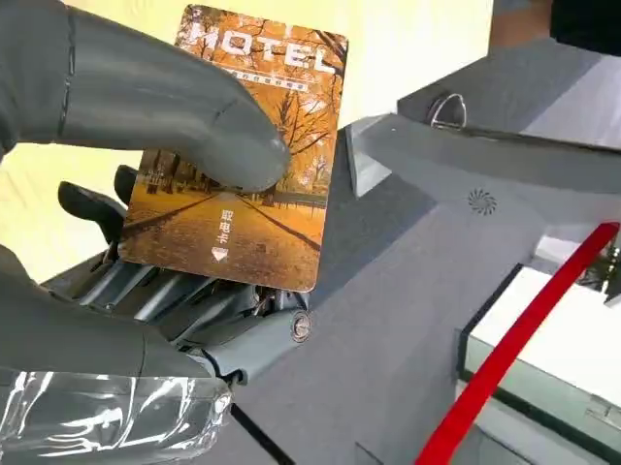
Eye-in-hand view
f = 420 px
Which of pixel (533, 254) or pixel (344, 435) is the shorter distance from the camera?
Pixel (344, 435), I think.
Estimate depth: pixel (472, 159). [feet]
Roughly 4.6 feet from the viewpoint.
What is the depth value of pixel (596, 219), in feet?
It's roughly 3.8 feet from the lens.
